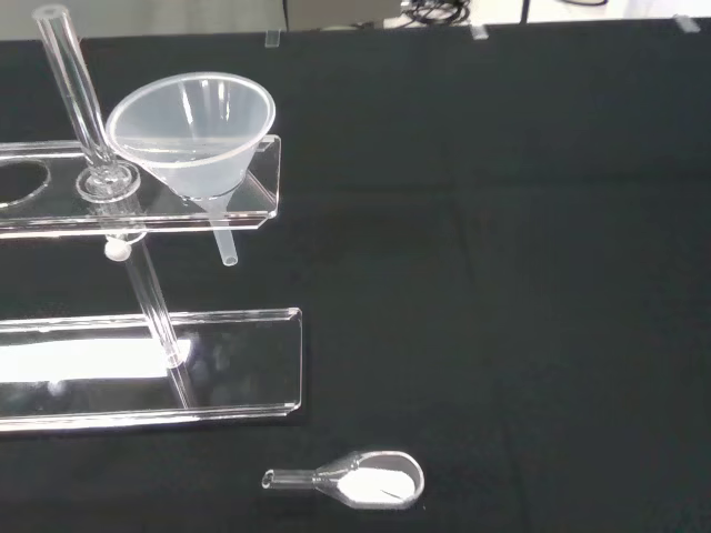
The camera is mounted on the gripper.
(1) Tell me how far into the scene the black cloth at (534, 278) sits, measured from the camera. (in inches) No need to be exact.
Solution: 23 in
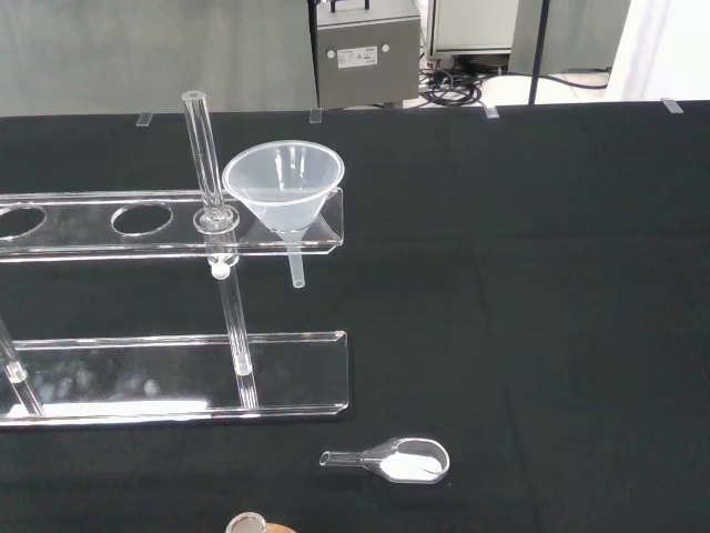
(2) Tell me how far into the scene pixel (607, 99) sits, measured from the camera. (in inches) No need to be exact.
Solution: 64 in
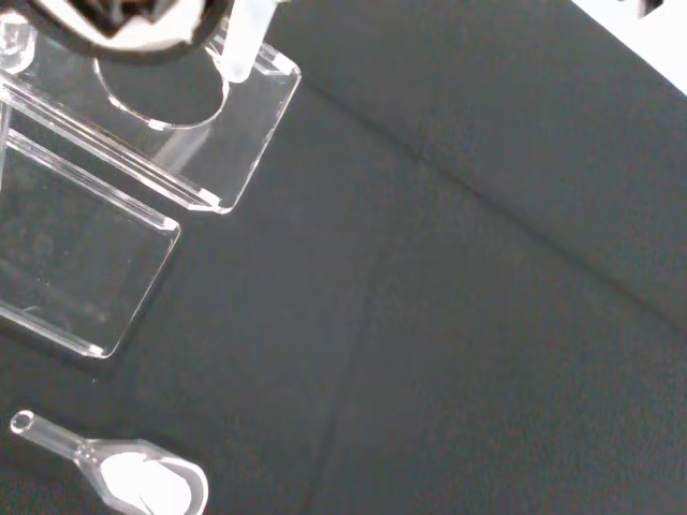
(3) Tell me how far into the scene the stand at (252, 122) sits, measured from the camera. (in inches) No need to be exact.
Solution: 9 in
